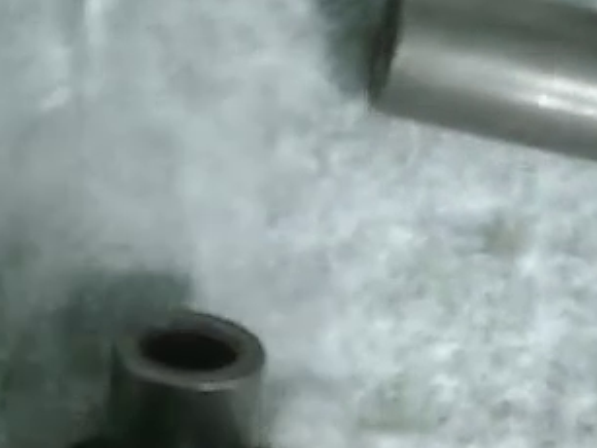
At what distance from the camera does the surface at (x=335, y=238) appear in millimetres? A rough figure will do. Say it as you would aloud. one hundred nineteen millimetres
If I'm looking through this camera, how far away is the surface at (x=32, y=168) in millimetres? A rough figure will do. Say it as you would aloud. one hundred fifteen millimetres
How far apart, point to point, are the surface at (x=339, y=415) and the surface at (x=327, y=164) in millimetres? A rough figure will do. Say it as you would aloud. thirty-four millimetres
